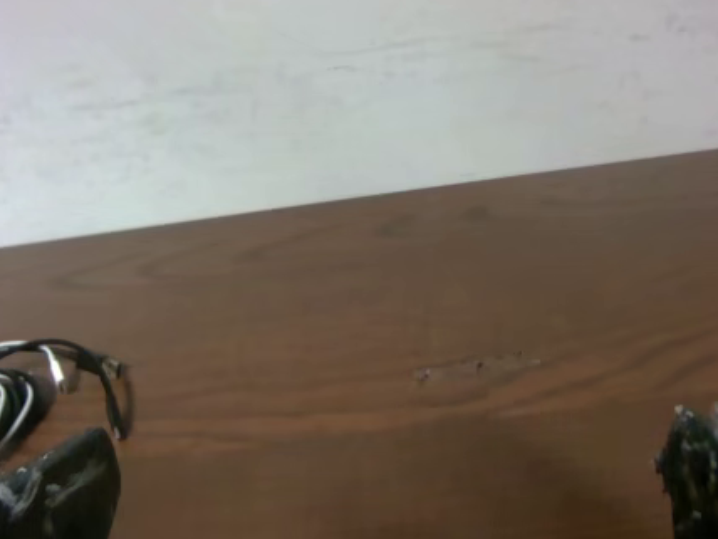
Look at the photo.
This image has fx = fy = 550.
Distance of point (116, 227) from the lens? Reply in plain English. Point (116, 227) sits 64.2 cm from the camera.
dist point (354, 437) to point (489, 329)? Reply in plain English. The estimated distance from point (489, 329) to point (354, 437) is 12.9 cm.
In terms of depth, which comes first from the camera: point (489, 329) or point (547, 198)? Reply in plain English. Between point (489, 329) and point (547, 198), the one that comes first in depth is point (489, 329).
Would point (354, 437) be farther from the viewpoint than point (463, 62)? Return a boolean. false
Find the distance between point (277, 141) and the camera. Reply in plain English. Point (277, 141) has a depth from the camera of 59.0 cm.
